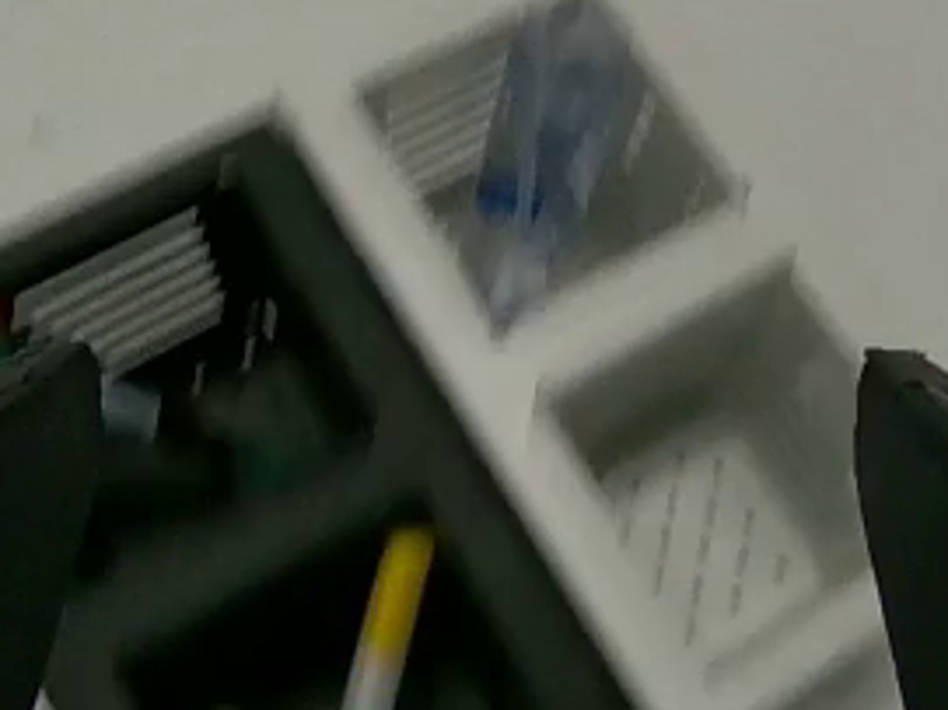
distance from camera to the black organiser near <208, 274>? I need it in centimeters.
36.9

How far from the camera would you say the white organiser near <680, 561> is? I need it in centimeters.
41.9

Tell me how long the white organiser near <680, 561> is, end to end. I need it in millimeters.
183

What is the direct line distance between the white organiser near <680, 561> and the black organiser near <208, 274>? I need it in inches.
6.6

